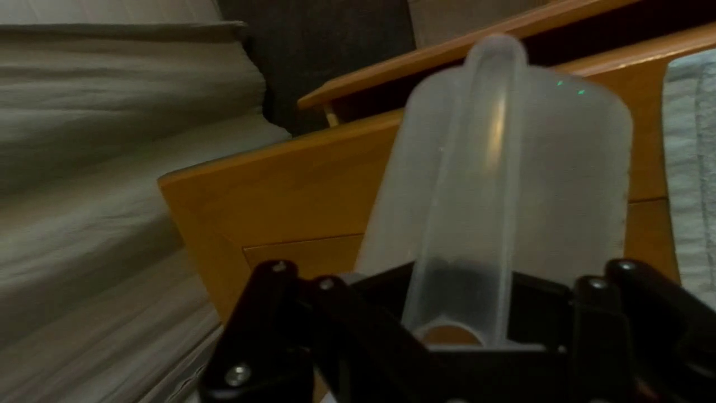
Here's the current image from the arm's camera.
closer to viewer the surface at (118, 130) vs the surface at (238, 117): the surface at (118, 130)
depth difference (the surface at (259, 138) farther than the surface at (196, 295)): 253 mm
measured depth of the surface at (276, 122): 1354 mm
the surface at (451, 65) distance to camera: 384 mm
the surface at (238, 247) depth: 412 mm
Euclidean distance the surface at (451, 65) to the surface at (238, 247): 273 mm
